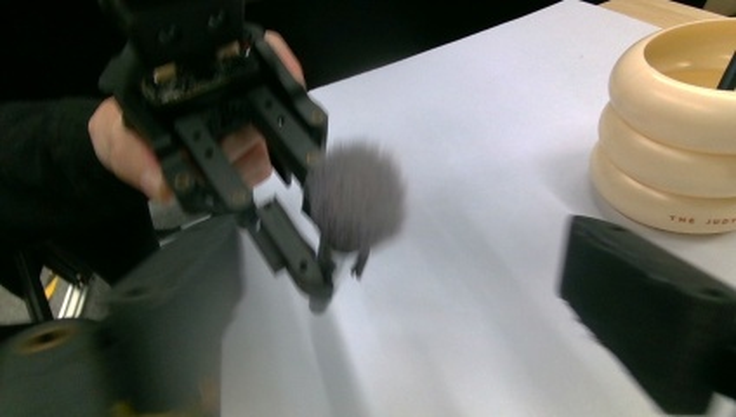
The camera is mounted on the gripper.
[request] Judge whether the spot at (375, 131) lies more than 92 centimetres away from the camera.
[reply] no
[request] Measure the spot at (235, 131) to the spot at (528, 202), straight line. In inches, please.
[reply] About 8.4 inches.
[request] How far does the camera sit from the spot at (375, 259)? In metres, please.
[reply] Around 0.280 metres.
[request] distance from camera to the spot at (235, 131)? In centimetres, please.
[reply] Its depth is about 18.9 centimetres.
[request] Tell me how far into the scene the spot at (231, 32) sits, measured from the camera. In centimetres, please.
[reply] I'd estimate 16.7 centimetres.
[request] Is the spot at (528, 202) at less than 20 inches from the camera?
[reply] yes
